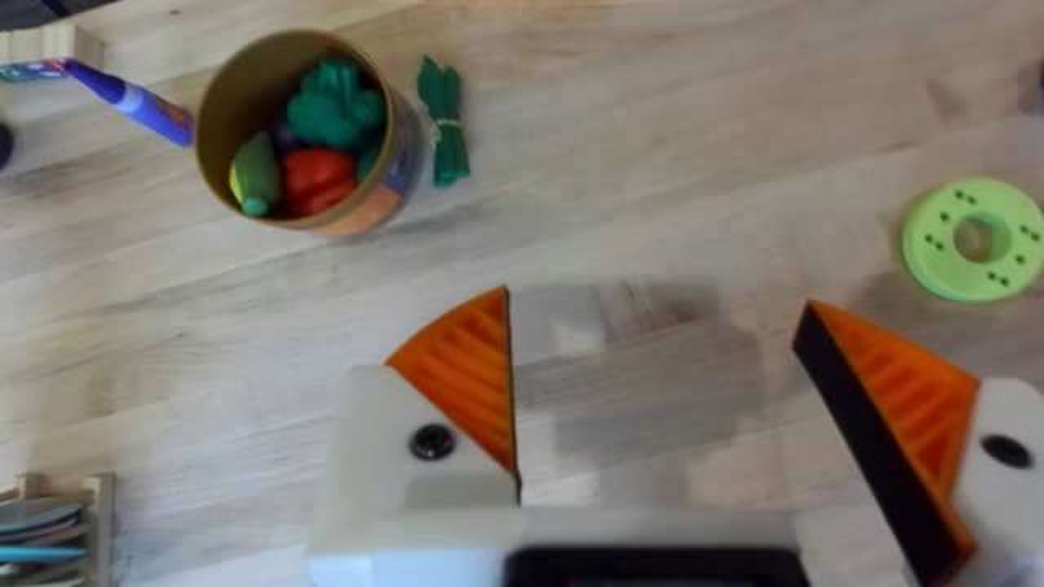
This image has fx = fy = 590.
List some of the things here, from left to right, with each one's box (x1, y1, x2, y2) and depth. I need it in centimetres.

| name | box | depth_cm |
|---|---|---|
| wooden dish rack | [0, 473, 114, 587] | 46.5 |
| purple marker | [64, 60, 192, 147] | 44.9 |
| brown cylindrical container | [194, 31, 419, 236] | 42.5 |
| red toy pepper | [281, 148, 357, 218] | 43.1 |
| green toy vegetable bundle | [418, 57, 470, 188] | 46.5 |
| green plastic ring | [902, 178, 1044, 302] | 41.3 |

